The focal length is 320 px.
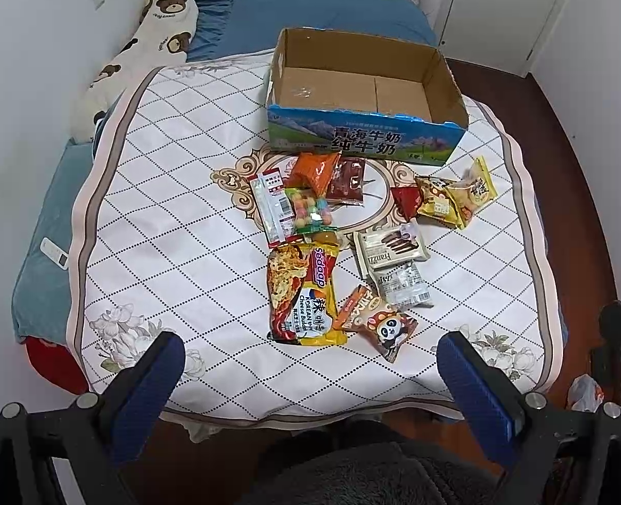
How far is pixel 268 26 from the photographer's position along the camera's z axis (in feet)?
4.03

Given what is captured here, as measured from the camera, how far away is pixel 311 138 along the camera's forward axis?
0.47 metres

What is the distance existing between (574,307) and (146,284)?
185.3 centimetres

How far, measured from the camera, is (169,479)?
36.73 inches

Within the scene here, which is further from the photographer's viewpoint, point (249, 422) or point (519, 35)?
point (519, 35)

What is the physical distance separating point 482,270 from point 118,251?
59.3 centimetres

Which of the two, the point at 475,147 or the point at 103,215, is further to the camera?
the point at 475,147

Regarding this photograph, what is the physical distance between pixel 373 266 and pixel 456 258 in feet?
0.48

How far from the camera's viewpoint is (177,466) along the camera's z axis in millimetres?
961

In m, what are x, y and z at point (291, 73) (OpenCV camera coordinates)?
(-0.038, -0.356, 0.550)

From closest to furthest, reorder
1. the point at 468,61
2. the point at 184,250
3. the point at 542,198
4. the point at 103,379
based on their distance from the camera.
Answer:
the point at 103,379
the point at 184,250
the point at 542,198
the point at 468,61

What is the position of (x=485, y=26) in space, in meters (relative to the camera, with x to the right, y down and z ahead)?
(1.250, -1.582, 1.528)

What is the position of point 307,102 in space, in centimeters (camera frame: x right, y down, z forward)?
(-0.5, -27.2, 52.4)

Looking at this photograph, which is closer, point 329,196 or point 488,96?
point 329,196

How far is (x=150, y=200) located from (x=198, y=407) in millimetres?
332

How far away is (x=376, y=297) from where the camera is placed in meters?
0.45

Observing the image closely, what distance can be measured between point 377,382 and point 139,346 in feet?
1.08

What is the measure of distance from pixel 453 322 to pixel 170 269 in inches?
17.51

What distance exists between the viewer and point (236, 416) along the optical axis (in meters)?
0.38

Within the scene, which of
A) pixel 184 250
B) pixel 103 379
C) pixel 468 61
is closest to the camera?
pixel 103 379

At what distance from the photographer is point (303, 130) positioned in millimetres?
455

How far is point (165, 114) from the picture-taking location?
50.5 cm

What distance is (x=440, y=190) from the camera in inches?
19.85
